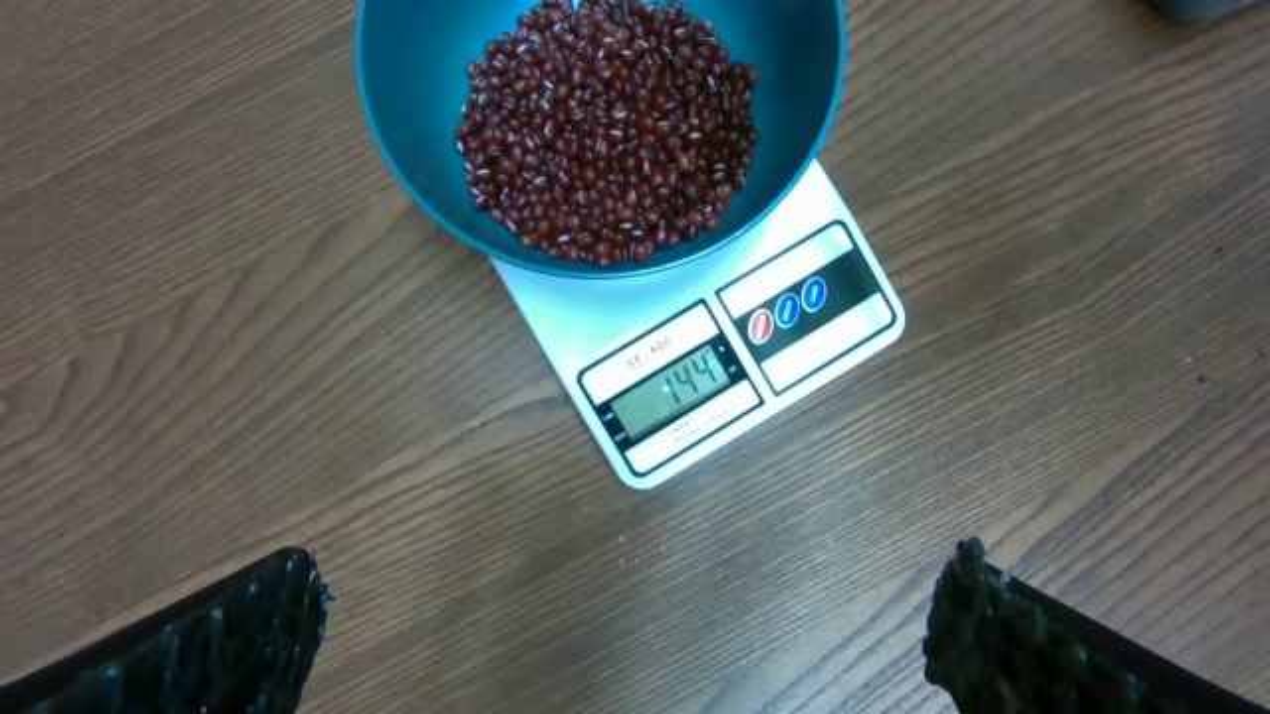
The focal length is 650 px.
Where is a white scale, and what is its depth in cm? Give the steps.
Pixel: (695, 346)
Edges: (563, 381), (852, 214)
Apparent size = √((852 − 563)² + (381 − 214)²) = 334 px
Real size ≈ 15.3 cm
Distance from the camera = focal length × real size ÷ apparent size = 650 × 15.3 ÷ 334 = 29.8 cm
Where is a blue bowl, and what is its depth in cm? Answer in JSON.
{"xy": [421, 36], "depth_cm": 24.7}
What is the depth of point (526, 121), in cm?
26.4
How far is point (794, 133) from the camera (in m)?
0.242
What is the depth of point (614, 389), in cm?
29.1
